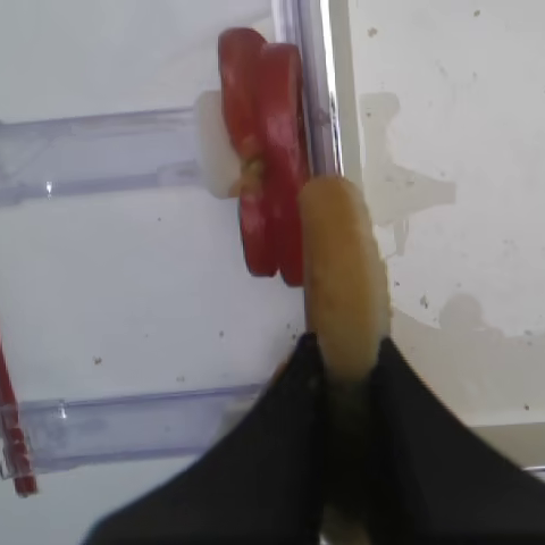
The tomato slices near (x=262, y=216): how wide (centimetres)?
2.5 centimetres.
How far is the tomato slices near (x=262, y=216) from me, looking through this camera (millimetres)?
202 millimetres.
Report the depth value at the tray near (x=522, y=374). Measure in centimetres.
27.5 centimetres.
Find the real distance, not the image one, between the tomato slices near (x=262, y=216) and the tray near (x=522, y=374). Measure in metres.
0.157 metres.
